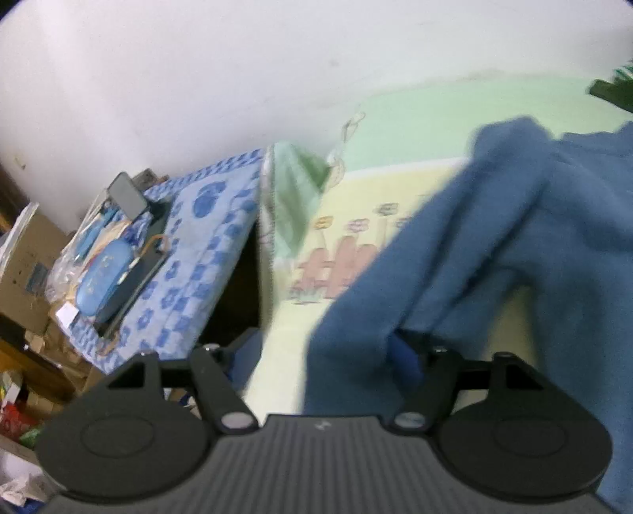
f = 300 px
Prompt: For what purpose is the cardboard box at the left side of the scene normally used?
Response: It is normally used for storing or transporting items.

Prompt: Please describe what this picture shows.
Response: The picture shows a blue garment or fabric lying on a light-coloured bed with a printed sheet, beside a blue patterned cloth holding assorted items, with black gripper jaws in the foreground.

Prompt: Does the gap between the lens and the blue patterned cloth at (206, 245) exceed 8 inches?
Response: yes

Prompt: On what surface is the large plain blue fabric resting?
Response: A bed with a printed sheet.

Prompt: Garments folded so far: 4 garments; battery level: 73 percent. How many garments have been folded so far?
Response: So far, 4 garments have been folded.

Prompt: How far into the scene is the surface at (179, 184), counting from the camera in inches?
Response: 22.8 inches from the camera.

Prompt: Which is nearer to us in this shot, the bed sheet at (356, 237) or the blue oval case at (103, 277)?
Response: The bed sheet is closest.

